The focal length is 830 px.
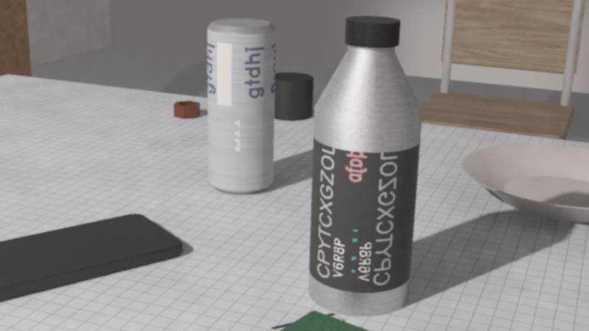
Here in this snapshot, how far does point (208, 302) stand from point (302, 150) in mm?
317

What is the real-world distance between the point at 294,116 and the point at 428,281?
396mm

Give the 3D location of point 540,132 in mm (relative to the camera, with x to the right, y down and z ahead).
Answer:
(674, -89, 2274)

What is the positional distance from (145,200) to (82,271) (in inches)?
5.76

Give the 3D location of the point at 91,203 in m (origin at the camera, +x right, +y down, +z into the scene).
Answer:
(-0.156, 0.029, 0.638)

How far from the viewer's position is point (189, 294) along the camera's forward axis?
495 mm

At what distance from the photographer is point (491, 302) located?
0.495 meters

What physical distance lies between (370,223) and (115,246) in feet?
0.589

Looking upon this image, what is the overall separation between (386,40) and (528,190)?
288 millimetres

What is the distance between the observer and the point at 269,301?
48.9 centimetres

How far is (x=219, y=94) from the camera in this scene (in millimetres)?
639

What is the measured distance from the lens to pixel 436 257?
1.825ft

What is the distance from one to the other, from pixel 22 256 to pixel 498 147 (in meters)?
0.415

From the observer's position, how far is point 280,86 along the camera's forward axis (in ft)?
2.881

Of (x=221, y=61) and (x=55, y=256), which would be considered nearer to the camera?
(x=55, y=256)

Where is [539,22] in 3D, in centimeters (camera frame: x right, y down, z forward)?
(75.6, -44.0, 255.8)

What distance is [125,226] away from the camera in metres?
0.574

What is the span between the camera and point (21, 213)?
2.010ft

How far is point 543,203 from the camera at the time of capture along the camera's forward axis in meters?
0.596
